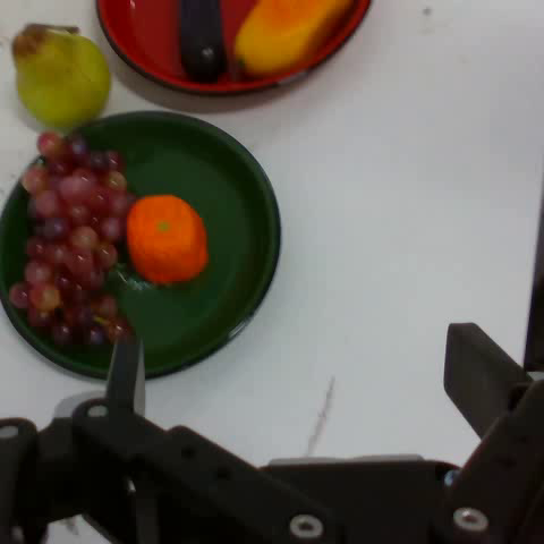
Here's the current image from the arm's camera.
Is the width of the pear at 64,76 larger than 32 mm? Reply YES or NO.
YES

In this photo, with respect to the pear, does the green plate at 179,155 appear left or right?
Right

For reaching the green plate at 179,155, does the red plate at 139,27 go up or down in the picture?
Down

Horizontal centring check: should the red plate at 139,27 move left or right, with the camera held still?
Right

